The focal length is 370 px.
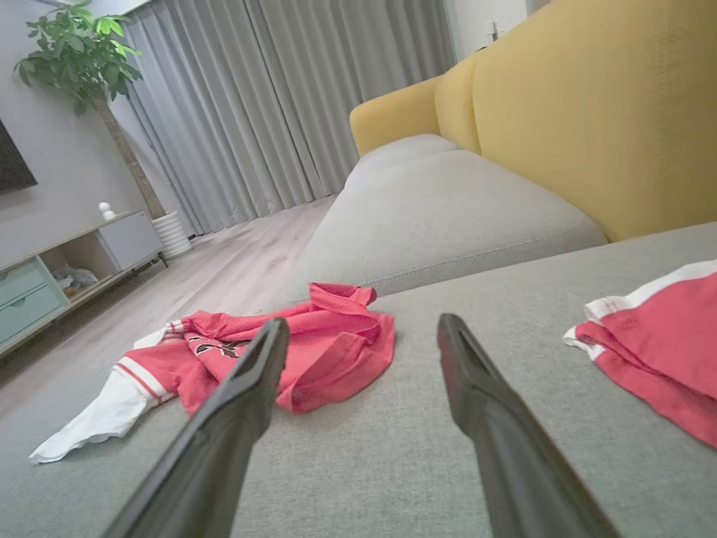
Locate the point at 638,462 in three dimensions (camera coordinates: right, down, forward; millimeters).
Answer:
(136, 93, 168)

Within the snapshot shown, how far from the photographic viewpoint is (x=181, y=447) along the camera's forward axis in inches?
2.58

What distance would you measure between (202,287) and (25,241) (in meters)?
1.207

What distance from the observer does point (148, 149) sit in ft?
11.806

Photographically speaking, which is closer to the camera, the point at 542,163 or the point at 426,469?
the point at 426,469

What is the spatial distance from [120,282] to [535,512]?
138.12 inches

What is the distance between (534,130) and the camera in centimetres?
84.1

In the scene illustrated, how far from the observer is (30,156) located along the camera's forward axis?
2.454 meters

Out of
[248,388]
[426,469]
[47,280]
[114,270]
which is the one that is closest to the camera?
[248,388]

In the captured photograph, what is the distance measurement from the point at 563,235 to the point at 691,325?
1.246ft

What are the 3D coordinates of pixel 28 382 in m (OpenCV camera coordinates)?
(-1.522, 0.521, 1.612)

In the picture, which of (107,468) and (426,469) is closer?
(426,469)

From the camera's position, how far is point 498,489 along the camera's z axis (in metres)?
0.065

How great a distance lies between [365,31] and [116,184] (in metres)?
2.455

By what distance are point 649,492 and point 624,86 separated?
52.5 centimetres

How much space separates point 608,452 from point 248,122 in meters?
3.875

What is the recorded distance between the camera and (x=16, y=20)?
258.3 cm

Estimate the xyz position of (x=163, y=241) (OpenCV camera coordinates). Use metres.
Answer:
(-1.635, -0.225, 3.105)

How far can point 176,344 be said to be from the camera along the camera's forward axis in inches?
16.93

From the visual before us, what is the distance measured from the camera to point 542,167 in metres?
0.827

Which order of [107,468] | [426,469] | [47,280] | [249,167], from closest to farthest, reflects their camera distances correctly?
[426,469] → [107,468] → [47,280] → [249,167]

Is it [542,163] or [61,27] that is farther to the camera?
[61,27]

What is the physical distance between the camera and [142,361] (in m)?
0.394
